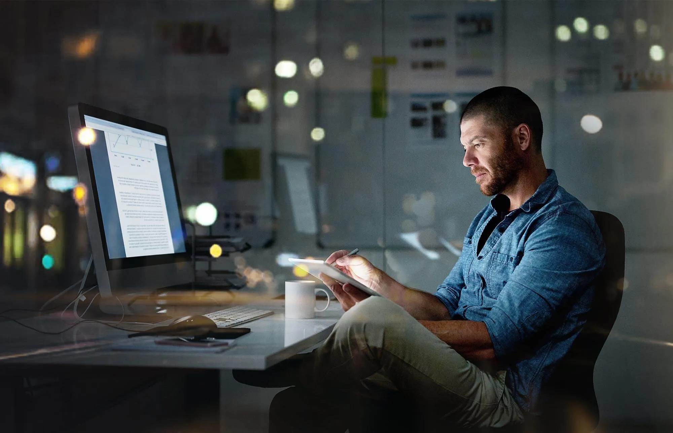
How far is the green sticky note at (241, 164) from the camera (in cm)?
243.6
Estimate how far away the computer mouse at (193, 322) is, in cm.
106.8
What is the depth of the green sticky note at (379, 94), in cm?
238.1
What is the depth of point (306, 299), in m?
1.385
